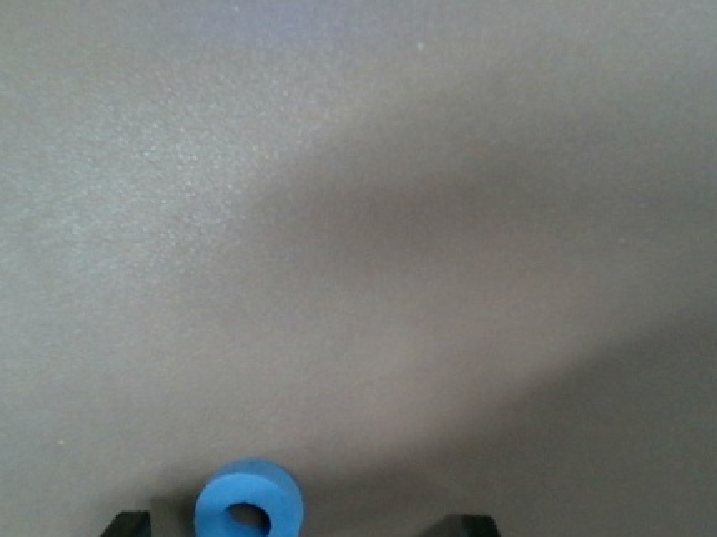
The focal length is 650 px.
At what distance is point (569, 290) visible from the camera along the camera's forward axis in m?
0.140

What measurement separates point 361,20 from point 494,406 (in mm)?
88

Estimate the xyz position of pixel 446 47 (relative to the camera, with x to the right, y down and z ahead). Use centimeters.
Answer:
(1.8, -4.6, 13.6)

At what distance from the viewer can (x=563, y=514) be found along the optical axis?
146mm

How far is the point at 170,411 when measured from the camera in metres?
0.148

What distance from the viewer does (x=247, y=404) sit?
0.147 metres

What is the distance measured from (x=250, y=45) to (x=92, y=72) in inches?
1.38

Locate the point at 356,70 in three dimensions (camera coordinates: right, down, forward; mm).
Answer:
(0, -41, 137)

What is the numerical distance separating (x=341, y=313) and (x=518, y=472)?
55 mm

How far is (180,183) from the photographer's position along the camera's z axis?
142 mm

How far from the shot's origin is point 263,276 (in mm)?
143

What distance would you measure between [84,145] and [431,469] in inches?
4.19

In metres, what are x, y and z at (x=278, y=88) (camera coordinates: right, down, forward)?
(-0.017, -0.038, 0.138)

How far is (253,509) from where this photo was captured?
0.146 m

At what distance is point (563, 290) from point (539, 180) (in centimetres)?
2.4

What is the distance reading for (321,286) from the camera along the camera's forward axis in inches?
5.62

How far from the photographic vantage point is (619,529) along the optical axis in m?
0.146

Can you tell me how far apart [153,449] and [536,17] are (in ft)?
0.418
